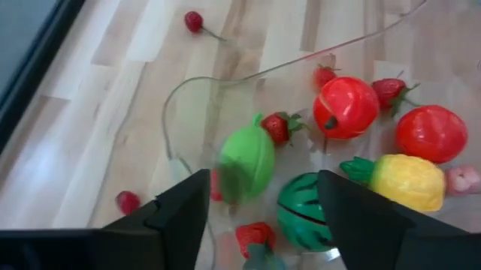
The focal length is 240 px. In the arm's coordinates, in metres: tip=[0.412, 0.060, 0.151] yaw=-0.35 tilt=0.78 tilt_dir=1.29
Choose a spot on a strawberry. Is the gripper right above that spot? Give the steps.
Strawberry: pixel (256, 232)
Where the gripper would land: (263, 217)
Offset right in the image ~ -0.006 m
Offset up in the image ~ -0.016 m
Image right, in the arm's axes = (cos(yaw), sin(yaw)) = (cos(-0.35), sin(-0.35)) = (0.939, -0.343)
Image up, in the arm's axes = (-sin(yaw), cos(yaw)) = (0.343, 0.939)
Move = offset right * image right + offset up * image up = -0.006 * (0.939, -0.343) + (-0.016) * (0.343, 0.939) = (-0.011, -0.013) m
Goal = tip + move = (0.412, 0.060) + (-0.011, -0.013) = (0.401, 0.047) m
Length of the move = sqrt((-0.011)**2 + (-0.013)**2) = 0.017 m
Lined up (within 0.02 m)? 0.017 < 0.02, so yes
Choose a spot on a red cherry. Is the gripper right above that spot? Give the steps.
Red cherry: pixel (128, 199)
Where the gripper would land: (263, 217)
Offset right in the image ~ -0.131 m
Offset up in the image ~ 0.015 m
Image right, in the arm's axes = (cos(yaw), sin(yaw)) = (cos(-0.35), sin(-0.35)) = (0.939, -0.343)
Image up, in the arm's axes = (-sin(yaw), cos(yaw)) = (0.343, 0.939)
Move = offset right * image right + offset up * image up = -0.131 * (0.939, -0.343) + 0.015 * (0.343, 0.939) = (-0.118, 0.059) m
Goal = tip + move = (0.412, 0.060) + (-0.118, 0.059) = (0.294, 0.119) m
Length of the move = sqrt((-0.118)**2 + 0.059**2) = 0.132 m
Lined up (within 0.02 m)? 0.132 >= 0.02, so no
